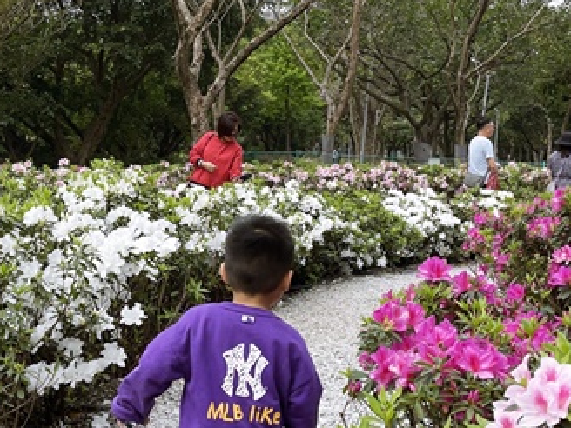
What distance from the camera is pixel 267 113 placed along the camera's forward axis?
3824cm

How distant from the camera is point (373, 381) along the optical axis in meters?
2.74

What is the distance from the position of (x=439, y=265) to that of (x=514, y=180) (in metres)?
10.8

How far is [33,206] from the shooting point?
4.23m

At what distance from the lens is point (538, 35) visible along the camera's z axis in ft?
97.7

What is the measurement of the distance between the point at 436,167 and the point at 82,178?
31.3ft

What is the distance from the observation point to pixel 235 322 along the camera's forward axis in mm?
2435

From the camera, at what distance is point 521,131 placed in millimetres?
52299

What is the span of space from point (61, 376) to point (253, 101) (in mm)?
30448

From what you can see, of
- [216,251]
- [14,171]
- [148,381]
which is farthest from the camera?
[14,171]

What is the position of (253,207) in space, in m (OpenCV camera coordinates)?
(-0.27, -0.05, 7.24)

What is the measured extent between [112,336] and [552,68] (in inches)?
1190

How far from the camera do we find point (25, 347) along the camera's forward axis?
3665mm

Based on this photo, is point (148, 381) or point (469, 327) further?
point (469, 327)

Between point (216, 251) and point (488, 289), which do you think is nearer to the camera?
point (488, 289)

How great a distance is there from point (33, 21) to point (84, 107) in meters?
4.18

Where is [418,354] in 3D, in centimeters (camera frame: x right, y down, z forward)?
(38, 41, 264)

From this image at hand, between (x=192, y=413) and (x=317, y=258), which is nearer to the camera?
(x=192, y=413)

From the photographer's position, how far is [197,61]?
12.8m

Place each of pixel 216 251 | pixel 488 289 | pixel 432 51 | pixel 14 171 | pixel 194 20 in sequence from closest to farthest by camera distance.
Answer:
pixel 488 289, pixel 216 251, pixel 14 171, pixel 194 20, pixel 432 51

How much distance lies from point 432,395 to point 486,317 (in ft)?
2.47

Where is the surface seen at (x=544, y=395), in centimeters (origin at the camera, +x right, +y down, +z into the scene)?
(50, 36, 181)

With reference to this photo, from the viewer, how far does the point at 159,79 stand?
26.9m
